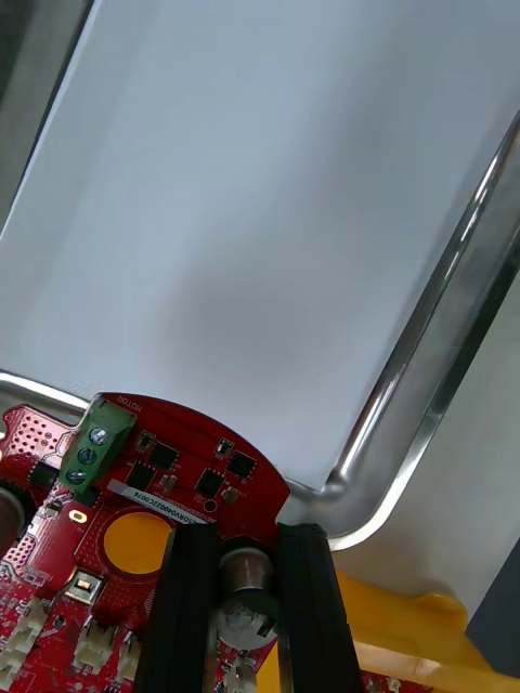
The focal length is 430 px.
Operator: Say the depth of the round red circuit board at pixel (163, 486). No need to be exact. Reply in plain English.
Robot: About 11 centimetres.
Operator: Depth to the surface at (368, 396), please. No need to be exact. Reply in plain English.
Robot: Somewhere near 25 centimetres.
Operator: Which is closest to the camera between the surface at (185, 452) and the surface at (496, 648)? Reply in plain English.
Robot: It's the surface at (185, 452).
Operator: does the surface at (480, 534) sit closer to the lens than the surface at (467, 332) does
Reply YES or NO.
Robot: NO.
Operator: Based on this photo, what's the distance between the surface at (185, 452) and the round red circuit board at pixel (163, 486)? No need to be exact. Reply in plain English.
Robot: Roughly 1 centimetre.
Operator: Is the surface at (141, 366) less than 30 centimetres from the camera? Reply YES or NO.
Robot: YES.
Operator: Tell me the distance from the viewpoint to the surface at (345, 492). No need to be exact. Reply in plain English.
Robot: About 24 centimetres from the camera.
